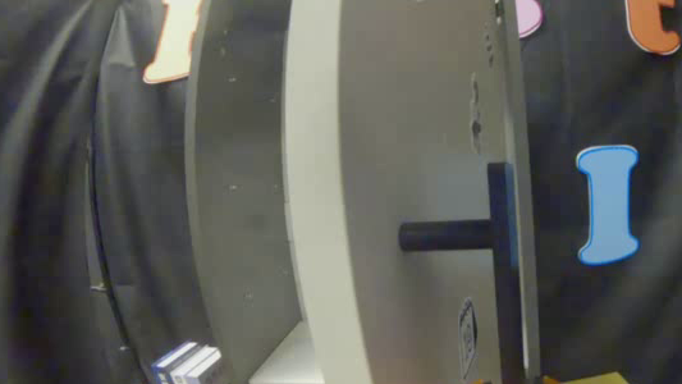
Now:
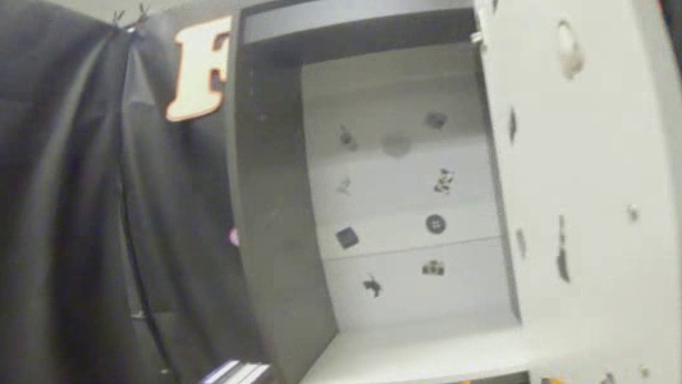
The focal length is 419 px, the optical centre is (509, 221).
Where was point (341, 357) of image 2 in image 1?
[299, 349]
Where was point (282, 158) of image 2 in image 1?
[252, 125]
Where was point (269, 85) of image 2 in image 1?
[245, 46]
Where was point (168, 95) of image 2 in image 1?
[147, 57]
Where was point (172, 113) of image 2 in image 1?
[149, 75]
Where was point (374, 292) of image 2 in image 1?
hidden
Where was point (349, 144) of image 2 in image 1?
hidden
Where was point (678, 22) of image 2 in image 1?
out of view
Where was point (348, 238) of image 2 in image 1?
hidden
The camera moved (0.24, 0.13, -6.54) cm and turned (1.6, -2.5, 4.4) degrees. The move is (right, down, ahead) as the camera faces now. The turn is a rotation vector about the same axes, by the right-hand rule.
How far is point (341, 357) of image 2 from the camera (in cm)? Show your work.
Same point in image 1: (299, 349)
Lens distortion: too large to triangulate
Depth by eye ~ 59.8 cm
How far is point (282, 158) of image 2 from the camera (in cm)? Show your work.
Same point in image 1: (252, 125)
Lens distortion: too large to triangulate
Depth by eye ~ 60.5 cm
